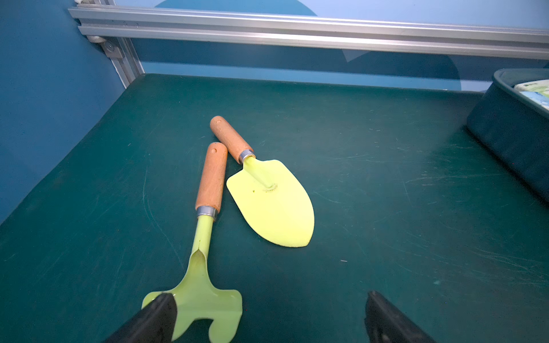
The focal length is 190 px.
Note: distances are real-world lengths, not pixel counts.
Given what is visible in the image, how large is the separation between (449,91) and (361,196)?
319 mm

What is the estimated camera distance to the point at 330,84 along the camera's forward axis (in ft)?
1.139

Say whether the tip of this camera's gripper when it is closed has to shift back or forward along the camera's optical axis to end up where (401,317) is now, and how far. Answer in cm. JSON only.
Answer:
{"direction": "back", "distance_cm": 2.3}

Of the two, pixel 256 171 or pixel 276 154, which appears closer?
pixel 256 171

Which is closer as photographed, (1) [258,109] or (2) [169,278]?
(2) [169,278]

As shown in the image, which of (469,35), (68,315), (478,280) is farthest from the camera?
(469,35)

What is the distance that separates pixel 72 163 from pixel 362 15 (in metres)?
0.455

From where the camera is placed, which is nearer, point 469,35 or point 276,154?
point 276,154

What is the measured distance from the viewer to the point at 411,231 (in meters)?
0.181

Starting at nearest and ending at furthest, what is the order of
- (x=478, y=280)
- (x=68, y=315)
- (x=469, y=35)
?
(x=68, y=315), (x=478, y=280), (x=469, y=35)

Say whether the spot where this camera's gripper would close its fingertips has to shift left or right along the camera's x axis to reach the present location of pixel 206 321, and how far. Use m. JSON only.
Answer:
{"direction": "left", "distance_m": 0.046}

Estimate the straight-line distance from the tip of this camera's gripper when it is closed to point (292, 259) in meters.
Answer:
0.070

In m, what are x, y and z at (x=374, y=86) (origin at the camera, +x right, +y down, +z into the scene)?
(0.188, -0.167, 0.348)

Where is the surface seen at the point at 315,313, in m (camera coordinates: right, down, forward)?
(0.033, 0.088, 0.140)

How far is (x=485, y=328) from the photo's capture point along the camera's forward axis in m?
0.138

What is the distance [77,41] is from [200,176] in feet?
0.929

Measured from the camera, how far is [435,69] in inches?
13.54

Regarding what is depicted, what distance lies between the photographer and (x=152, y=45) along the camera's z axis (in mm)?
342

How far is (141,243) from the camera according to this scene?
6.60 inches

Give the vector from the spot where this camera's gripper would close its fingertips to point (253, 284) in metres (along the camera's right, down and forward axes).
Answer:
(-0.013, 0.022, 0.055)

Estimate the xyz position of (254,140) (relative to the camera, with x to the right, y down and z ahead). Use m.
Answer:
(-0.022, -0.053, 0.250)

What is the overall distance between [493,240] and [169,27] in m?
0.464

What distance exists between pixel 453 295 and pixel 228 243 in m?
0.185

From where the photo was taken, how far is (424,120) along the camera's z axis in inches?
11.39

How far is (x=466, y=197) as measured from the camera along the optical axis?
20.6 cm

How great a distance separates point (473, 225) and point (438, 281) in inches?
3.10

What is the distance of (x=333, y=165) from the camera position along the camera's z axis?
0.228 meters
